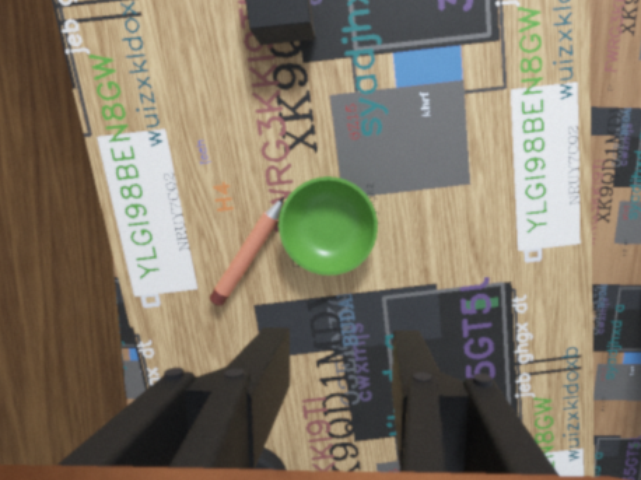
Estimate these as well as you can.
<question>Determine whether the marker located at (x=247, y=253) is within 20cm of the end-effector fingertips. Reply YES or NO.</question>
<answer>NO.</answer>
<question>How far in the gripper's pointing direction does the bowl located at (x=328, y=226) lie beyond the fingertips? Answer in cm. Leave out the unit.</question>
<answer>23.4</answer>
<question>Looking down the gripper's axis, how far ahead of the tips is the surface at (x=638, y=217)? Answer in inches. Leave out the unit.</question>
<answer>9.8</answer>
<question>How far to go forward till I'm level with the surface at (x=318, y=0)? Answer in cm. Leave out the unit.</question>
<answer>23.7</answer>
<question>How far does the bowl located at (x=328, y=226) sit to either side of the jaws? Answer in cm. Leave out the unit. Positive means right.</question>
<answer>-2.9</answer>
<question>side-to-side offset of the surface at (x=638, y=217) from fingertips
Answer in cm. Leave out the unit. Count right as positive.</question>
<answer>+26.1</answer>
